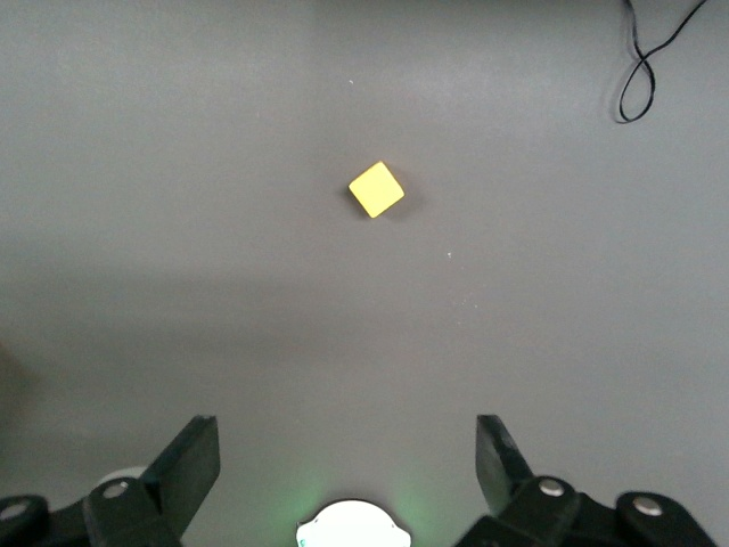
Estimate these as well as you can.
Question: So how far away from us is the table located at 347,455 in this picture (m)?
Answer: 0.699 metres.

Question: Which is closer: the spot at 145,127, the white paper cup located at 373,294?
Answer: The camera can't see the white paper cup from here.

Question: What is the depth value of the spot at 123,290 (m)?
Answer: 0.633 metres.

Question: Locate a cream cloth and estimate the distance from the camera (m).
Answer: I don't see a cream cloth.

